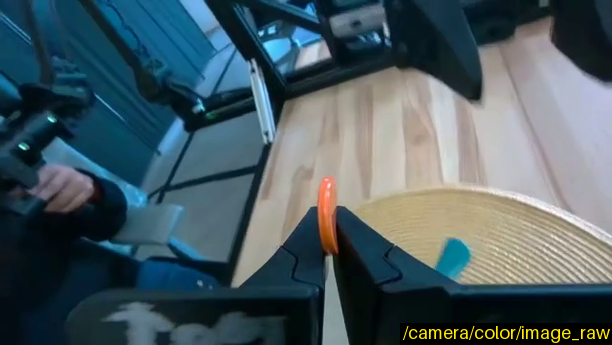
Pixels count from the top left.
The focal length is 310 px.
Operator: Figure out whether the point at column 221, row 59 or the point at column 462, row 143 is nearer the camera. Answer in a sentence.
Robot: Looking at the point at column 462, row 143 and the point at column 221, row 59, the camera sits closer to the point at column 462, row 143.
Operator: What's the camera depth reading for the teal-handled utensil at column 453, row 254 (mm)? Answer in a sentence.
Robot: The distance between the lens and the teal-handled utensil at column 453, row 254 is 219 millimeters.
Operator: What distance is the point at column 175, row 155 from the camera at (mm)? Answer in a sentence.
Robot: The distance from the camera to the point at column 175, row 155 comes out to 2563 millimeters.
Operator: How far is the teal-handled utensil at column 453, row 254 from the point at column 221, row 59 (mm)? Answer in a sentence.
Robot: The distance from the teal-handled utensil at column 453, row 254 to the point at column 221, row 59 is 3690 millimeters.
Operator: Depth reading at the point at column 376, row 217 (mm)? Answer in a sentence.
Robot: In camera coordinates, the point at column 376, row 217 has a depth of 368 millimeters.
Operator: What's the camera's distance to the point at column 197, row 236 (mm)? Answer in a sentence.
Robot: The point at column 197, row 236 sits 1797 millimeters from the camera.
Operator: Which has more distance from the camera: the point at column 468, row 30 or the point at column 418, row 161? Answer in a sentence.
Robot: Between the point at column 418, row 161 and the point at column 468, row 30, the greater distance from the camera belongs to the point at column 418, row 161.
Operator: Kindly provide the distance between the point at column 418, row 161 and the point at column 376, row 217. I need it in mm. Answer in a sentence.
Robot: A string stretched from the point at column 418, row 161 to the point at column 376, row 217 would measure 92 millimeters.
